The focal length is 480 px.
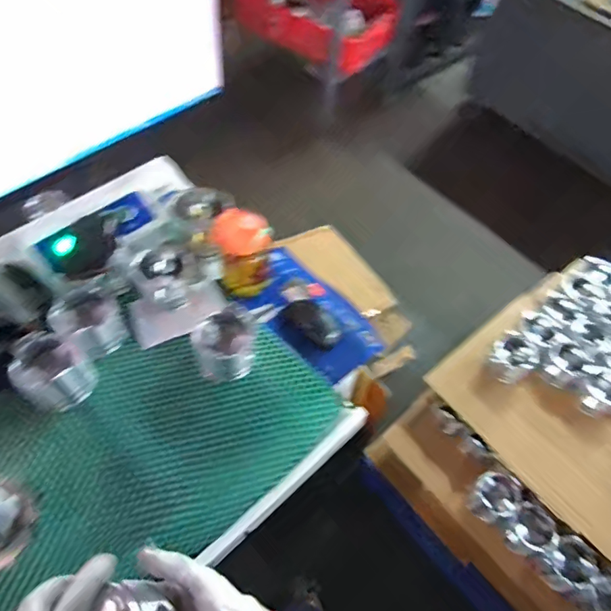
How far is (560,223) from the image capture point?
7.036ft

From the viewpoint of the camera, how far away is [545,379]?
1162mm

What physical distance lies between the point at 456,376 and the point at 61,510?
0.90 m

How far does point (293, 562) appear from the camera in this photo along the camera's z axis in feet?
4.25

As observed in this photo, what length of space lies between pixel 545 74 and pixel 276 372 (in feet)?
6.64

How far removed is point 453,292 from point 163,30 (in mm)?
1795

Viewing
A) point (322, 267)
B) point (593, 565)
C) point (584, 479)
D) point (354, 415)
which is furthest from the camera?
point (322, 267)

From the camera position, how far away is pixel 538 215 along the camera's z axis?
7.177 feet

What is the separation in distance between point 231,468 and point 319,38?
2068 millimetres

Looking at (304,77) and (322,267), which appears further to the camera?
(304,77)

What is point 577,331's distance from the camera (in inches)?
47.37

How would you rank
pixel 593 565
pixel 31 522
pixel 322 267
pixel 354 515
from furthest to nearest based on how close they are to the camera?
pixel 322 267, pixel 354 515, pixel 593 565, pixel 31 522

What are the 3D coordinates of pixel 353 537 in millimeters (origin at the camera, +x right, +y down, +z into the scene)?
(130, 630, 1275)

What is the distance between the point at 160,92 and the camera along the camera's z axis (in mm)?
742

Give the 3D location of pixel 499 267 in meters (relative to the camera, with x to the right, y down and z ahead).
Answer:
(0.898, -0.176, 2.211)

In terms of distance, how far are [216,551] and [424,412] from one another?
689 mm

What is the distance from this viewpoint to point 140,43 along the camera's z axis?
0.67m

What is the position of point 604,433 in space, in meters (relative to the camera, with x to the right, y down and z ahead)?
(0.704, 0.303, 1.115)

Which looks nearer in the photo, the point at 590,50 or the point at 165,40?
the point at 165,40

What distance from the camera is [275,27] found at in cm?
229.7

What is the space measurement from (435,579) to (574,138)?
1839mm

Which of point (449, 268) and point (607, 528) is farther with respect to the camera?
point (449, 268)

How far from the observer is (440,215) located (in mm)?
2124
